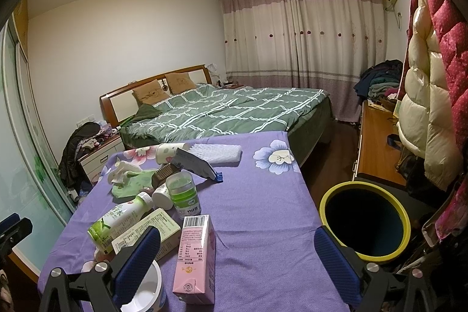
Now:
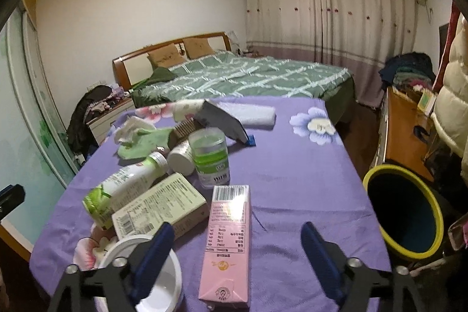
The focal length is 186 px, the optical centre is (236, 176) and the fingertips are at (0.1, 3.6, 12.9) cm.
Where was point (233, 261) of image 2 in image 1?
[195, 266]
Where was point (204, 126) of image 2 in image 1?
[179, 168]
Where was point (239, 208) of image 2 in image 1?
[201, 231]
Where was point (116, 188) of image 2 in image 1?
[113, 221]
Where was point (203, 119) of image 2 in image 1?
[178, 163]
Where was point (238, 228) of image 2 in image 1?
[199, 244]
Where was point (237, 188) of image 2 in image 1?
[200, 217]
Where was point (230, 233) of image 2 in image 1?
[194, 248]
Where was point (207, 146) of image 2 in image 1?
[180, 187]
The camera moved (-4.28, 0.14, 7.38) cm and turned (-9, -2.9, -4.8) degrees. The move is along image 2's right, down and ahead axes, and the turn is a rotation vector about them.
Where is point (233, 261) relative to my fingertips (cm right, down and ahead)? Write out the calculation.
Match in image 1: (195, 266)
Lens distortion: too large to triangulate
Depth ~ 14.1 cm
Right of the camera ~ -0.2 cm
Down from the camera ~ 6.9 cm
Offset = (right, down, depth) - fingertips = (-0.2, 6.9, 14.1) - (0.1, 3.6, 12.9) = (-0.3, 3.3, 1.2) cm
Between the fingers? no
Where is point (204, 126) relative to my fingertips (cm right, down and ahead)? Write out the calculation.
Match in image 1: (179, 168)
Lens distortion: small
Corrected for the turn = (179, 168) rotated by (9, 2.9, 4.8) degrees = (190, 134)
Disparity in x = 190 - 204 = -14 px
Pixels from centre = 190 - 236 = -46 px
Depth = (focal length * move right - pixels from centre * move ahead) / disparity = (186 * (-4.28) - (-46) * 7.38) / (-14) = (-796.08 - (-339.48)) / (-14) = -456.6 / (-14) = 32.6 cm
Right of the camera ~ -5.8 cm
Down from the camera ~ -9.1 cm
Offset = (right, down, depth) - fingertips = (-5.8, -9.1, 32.6) - (0.1, 3.6, 12.9) = (-5.9, -12.7, 19.7) cm
Between the fingers? no
